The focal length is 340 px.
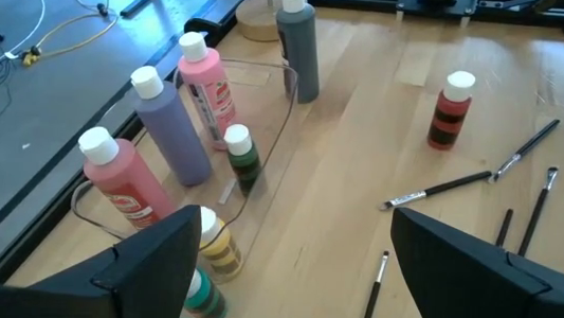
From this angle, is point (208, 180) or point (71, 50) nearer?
point (208, 180)

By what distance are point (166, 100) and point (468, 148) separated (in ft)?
1.198

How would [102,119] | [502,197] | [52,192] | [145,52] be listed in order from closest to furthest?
[502,197], [52,192], [102,119], [145,52]

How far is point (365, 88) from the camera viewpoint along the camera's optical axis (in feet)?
1.739

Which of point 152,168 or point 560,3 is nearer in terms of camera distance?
point 152,168

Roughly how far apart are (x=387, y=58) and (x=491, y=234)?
31.9 centimetres

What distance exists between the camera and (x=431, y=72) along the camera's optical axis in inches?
21.01

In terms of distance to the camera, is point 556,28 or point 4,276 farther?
point 556,28

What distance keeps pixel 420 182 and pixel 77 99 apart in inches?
85.61

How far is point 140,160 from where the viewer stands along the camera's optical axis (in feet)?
1.036

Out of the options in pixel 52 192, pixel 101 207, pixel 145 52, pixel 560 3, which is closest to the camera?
pixel 101 207

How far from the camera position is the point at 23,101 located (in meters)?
2.075

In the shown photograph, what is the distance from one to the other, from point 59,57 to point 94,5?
28.24 inches

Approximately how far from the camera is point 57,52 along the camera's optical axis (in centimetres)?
240.8

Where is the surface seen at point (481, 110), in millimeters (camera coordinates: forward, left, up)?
(473, -268, 65)

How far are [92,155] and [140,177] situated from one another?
0.048 metres

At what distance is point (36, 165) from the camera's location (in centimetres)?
169.7

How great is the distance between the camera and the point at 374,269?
0.356m

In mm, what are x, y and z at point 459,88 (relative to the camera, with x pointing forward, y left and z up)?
(371, -187, 74)

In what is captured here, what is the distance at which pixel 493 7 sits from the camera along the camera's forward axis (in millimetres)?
577

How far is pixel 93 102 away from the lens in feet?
6.518

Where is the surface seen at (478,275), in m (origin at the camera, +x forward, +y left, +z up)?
(0.071, -0.040, -0.024)

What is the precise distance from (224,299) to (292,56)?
312mm
